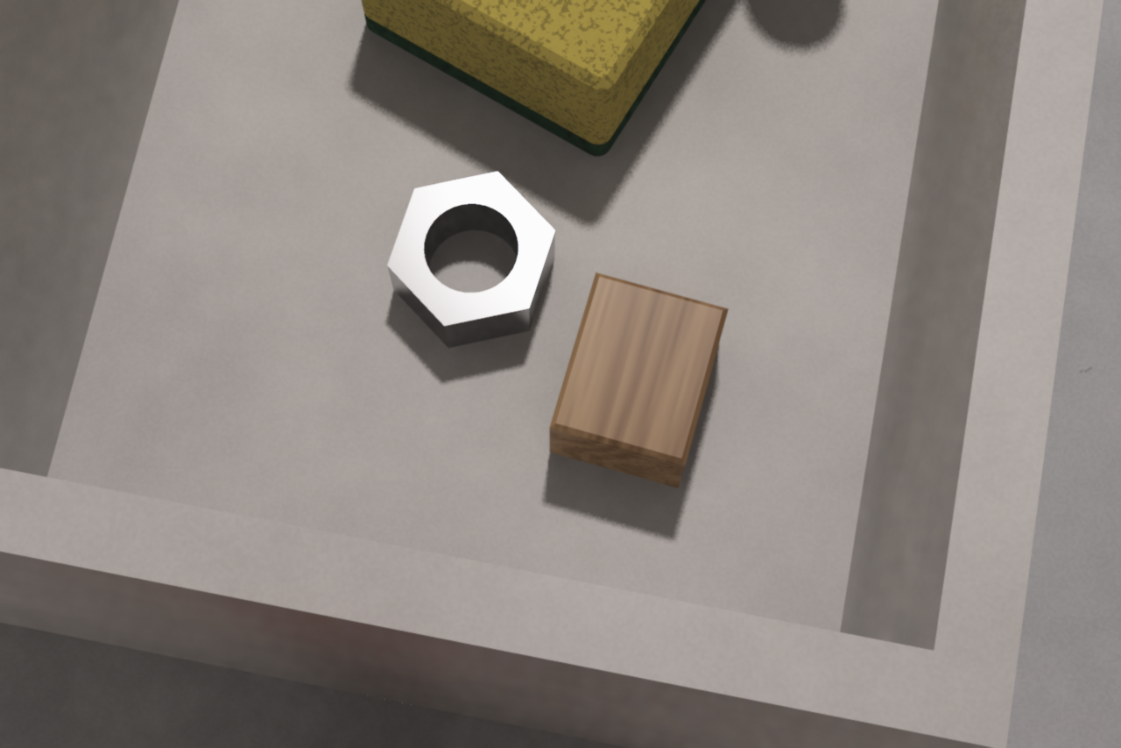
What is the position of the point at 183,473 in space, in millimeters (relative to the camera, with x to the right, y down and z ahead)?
(-82, 22, 414)

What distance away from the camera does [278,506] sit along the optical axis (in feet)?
1.351

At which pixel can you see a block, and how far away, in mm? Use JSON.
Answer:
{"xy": [636, 380], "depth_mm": 395}

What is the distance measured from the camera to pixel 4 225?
358mm

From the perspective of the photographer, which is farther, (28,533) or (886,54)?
(886,54)

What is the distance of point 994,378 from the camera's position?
0.299 meters

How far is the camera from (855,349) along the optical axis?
0.422m

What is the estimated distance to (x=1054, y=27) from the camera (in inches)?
12.41

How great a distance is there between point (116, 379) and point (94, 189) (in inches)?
1.67

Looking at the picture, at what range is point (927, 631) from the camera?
0.296m

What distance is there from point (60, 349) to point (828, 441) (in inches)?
6.59

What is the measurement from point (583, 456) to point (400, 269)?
0.185 feet

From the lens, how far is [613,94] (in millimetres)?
404

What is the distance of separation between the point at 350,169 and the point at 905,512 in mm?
159

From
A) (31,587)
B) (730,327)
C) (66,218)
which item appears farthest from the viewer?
(730,327)

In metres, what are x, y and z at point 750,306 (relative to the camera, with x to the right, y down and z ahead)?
(0.042, -0.015, 0.425)

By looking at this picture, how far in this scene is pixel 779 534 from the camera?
411 mm
